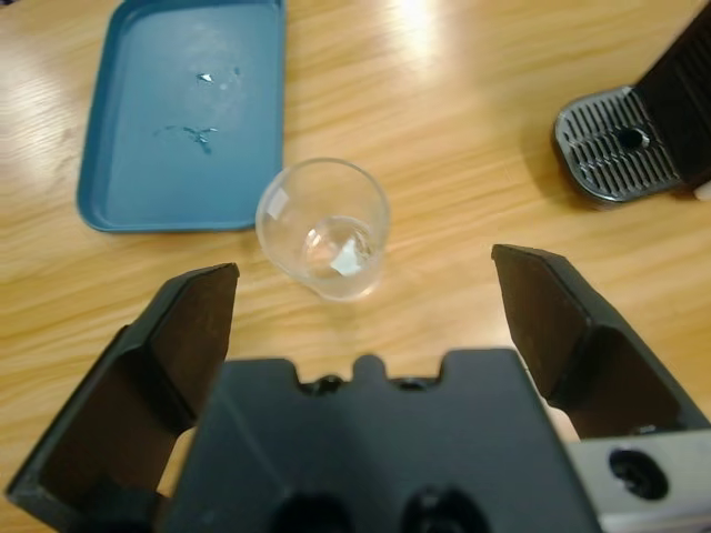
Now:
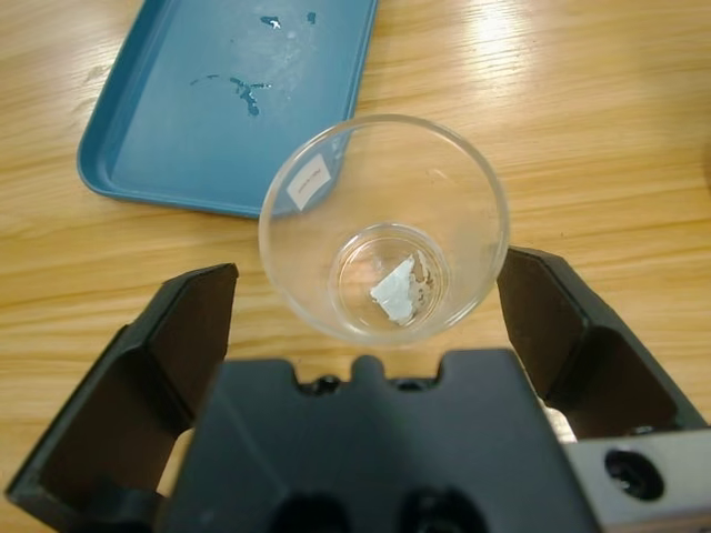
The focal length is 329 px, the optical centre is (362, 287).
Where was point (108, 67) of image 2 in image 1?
[78, 128]
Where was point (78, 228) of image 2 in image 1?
[87, 260]
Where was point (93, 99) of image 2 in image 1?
[73, 156]
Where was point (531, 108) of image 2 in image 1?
[406, 122]
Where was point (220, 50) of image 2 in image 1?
[170, 105]
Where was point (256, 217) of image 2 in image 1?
[226, 229]
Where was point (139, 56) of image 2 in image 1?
[104, 117]
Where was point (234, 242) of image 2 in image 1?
[213, 250]
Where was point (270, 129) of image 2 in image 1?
[223, 162]
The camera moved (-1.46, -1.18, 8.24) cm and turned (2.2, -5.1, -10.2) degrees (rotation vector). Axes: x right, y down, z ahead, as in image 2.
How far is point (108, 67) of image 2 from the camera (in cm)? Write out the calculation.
Match in image 1: (78, 128)
Lens distortion: small
Without the rotation = (78, 128) rotated by (-2.2, 5.1, 10.2) degrees = (158, 112)
Shift in x = 158 - 108 = 50 px
Pixels from centre = 158 - 362 = -204 px
Depth = (focal length * move right - pixels from centre * move ahead) / shift = (329 * (-1.46) - (-204) * 8.24) / 50 = (-480.34 - (-1680.96)) / 50 = 1200.62 / 50 = 24.0 cm
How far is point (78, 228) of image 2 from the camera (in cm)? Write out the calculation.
Match in image 1: (87, 260)
Lens distortion: small
Without the rotation = (87, 260) rotated by (-2.2, 5.1, 10.2) degrees = (142, 232)
Shift in x = 142 - 78 = 64 px
Pixels from centre = 142 - 362 = -220 px
Depth = (focal length * move right - pixels from centre * move ahead) / shift = (329 * (-1.46) - (-220) * 8.24) / 64 = (-480.34 - (-1812.8)) / 64 = 1332.46 / 64 = 20.8 cm
